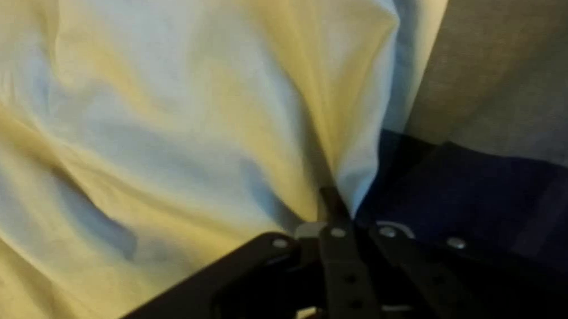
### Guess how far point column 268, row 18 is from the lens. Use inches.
The depth is 6.8 inches.

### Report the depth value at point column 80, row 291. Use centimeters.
It's about 19.3 centimeters away.

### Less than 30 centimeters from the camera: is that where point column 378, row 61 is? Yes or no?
Yes.

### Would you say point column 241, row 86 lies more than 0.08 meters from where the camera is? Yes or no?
Yes.

